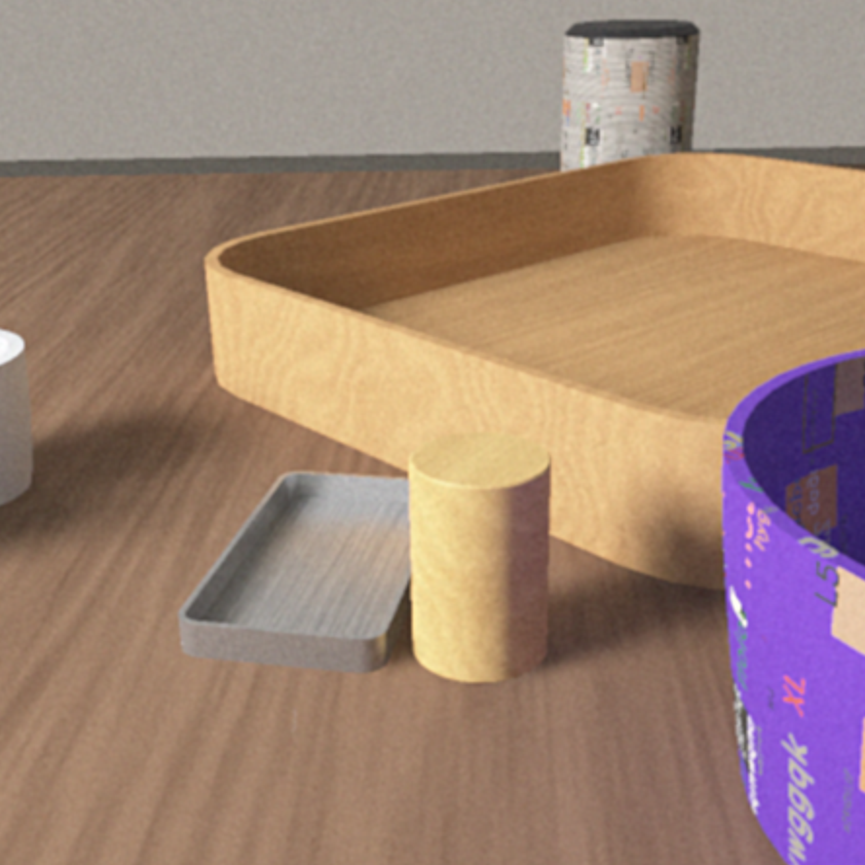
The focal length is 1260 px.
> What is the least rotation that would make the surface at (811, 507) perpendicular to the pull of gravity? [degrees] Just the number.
82
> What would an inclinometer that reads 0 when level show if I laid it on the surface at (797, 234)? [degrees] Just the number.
90
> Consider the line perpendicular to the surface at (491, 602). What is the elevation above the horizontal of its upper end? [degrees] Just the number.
0
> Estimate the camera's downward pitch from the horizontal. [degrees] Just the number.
22
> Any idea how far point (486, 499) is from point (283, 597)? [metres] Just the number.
0.08
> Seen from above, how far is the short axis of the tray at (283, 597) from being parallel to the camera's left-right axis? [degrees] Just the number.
11
